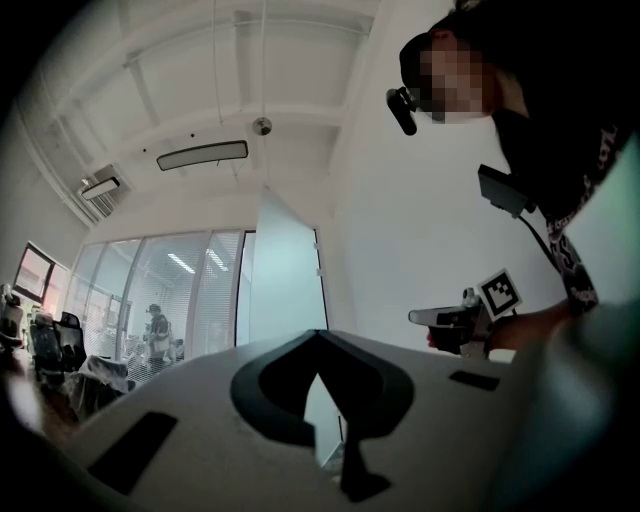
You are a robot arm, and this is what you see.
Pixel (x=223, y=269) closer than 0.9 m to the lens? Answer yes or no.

no

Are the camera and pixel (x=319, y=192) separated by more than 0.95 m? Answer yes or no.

yes

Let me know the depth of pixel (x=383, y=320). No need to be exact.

approx. 0.9 m

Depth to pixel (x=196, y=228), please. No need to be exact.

approx. 1.6 m

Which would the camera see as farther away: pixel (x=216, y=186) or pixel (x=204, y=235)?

pixel (x=216, y=186)

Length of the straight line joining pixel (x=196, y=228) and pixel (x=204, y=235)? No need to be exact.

approx. 0.2 m

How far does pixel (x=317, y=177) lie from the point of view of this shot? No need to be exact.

approx. 2.4 m

